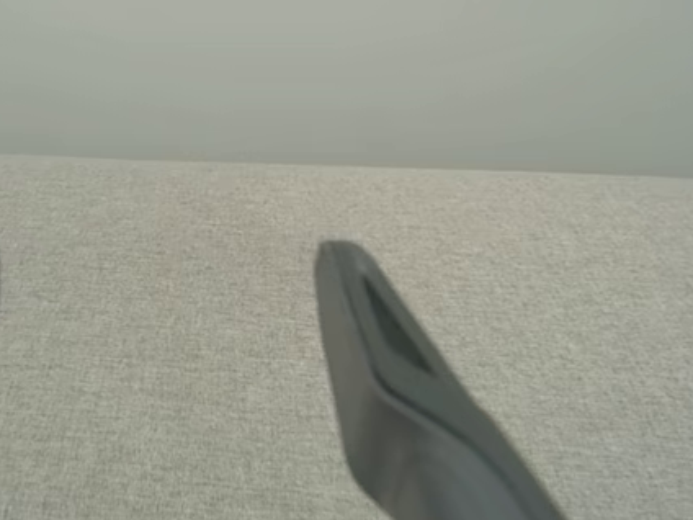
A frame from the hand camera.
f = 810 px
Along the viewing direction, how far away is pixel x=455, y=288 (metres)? That's 0.385 metres.
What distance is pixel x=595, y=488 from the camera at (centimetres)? Depth: 30.4 centimetres.
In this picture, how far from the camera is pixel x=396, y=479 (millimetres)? 88 millimetres or so.
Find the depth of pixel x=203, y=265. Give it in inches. 14.6 inches, roughly.
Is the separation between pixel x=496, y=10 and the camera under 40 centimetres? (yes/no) no
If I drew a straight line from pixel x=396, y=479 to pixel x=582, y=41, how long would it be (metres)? Estimated: 0.600 metres.
